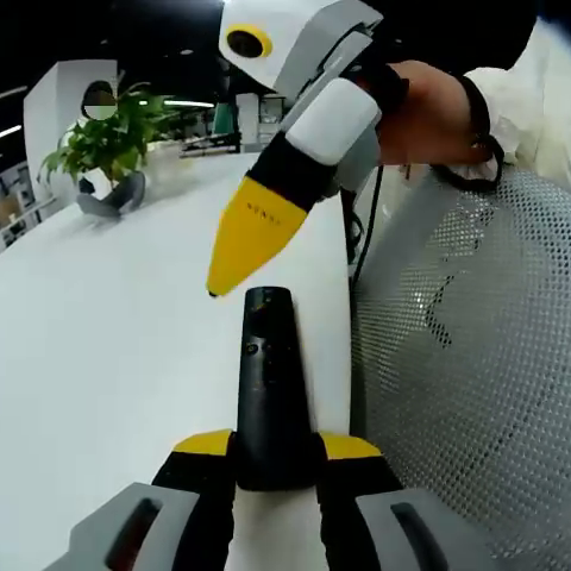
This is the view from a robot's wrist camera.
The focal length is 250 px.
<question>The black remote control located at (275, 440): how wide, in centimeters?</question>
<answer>3.5 centimetres, roughly.</answer>
